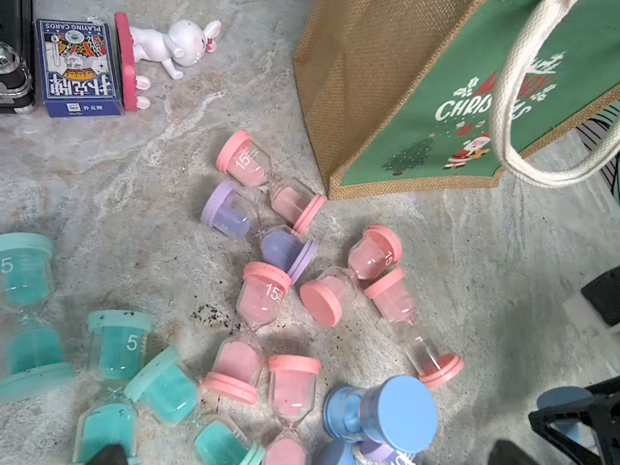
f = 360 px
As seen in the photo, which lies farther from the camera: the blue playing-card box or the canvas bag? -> The blue playing-card box
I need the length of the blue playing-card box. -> 9.2 centimetres
